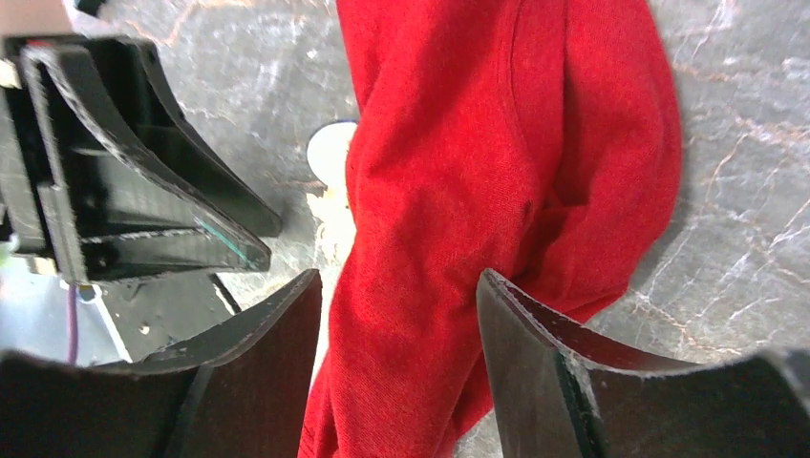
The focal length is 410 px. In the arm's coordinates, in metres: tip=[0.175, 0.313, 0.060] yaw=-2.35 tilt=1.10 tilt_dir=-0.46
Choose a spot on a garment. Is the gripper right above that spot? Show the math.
Garment: at (478, 143)
Spot straight below the gripper: (410, 277)
Offset right in the picture ≈ 0.026 m
Offset up in the picture ≈ 0.049 m
Picture right, in the arm's axes = (cos(yaw), sin(yaw)) = (cos(-2.35), sin(-2.35)) = (-0.703, -0.711)
Picture up, in the arm's axes = (-sin(yaw), cos(yaw)) = (0.711, -0.703)
Move = offset right * picture right + offset up * picture up = 0.026 * (-0.703, -0.711) + 0.049 * (0.711, -0.703) = (0.017, -0.053) m
Target = tip + move = (0.175, 0.313) + (0.017, -0.053) = (0.192, 0.260) m
Distance to move = sqrt(0.017^2 + (-0.053)^2) = 0.056 m
Lined up (within 0.02 m)? 0.056 >= 0.02, so no
